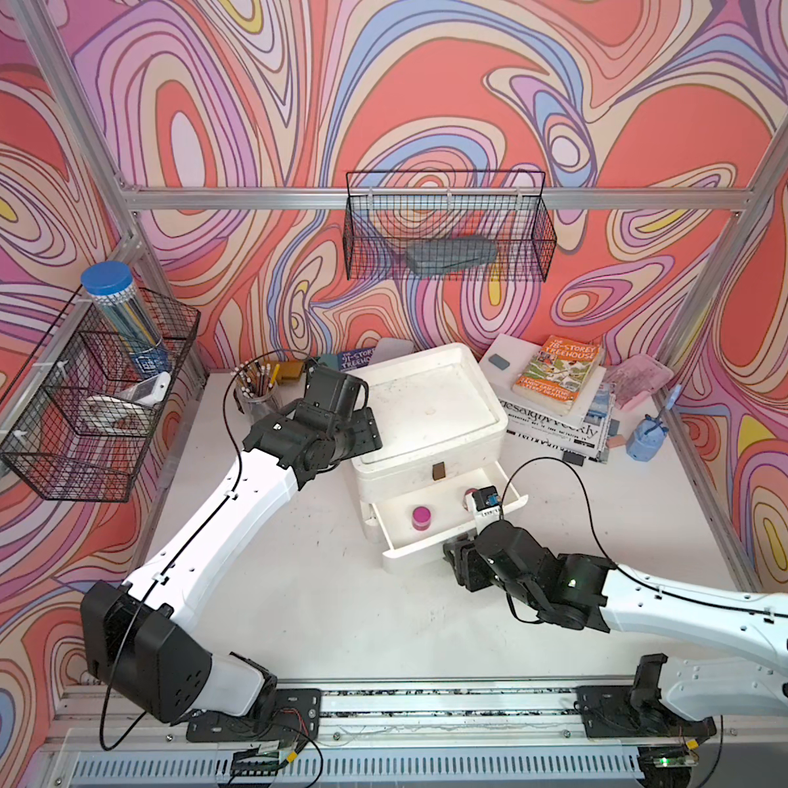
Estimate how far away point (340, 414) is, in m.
0.607
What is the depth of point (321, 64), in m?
0.775
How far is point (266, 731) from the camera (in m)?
0.724
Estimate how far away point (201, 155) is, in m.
0.866
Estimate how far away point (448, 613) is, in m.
0.851
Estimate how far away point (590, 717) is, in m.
0.741
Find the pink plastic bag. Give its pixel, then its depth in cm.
(630, 379), 119.3 cm
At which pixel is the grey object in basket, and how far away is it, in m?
(458, 250), 1.019 m
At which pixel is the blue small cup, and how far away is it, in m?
(645, 435), 1.002 m
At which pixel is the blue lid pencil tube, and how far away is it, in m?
(111, 285), 0.700 m
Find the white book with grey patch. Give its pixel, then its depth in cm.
(503, 361), 111.7 cm
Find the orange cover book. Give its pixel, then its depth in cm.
(557, 372), 105.0 cm
